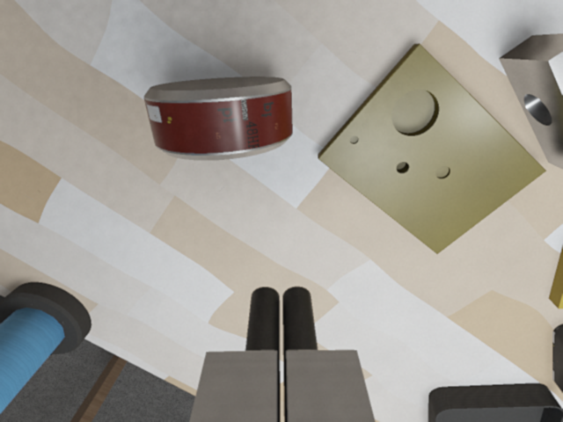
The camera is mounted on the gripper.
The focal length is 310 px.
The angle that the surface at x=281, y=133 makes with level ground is 61 degrees.
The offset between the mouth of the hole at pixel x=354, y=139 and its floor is 3 mm.
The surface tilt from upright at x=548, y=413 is 0 degrees.
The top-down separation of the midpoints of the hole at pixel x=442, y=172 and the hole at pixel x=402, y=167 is 29 mm.
